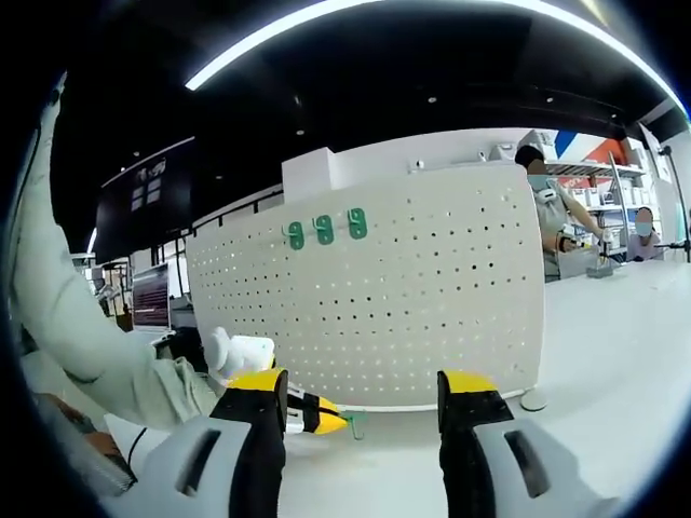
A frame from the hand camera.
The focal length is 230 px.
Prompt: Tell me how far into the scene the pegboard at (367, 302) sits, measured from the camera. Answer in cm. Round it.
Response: 33cm

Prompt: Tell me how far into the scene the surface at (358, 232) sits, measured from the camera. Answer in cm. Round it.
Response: 33cm

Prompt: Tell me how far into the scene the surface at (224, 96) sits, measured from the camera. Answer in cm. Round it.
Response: 159cm

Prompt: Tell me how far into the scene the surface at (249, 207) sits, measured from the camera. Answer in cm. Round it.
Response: 378cm

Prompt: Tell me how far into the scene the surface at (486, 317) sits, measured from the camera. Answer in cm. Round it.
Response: 29cm

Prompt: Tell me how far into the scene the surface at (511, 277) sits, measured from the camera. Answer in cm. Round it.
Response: 27cm

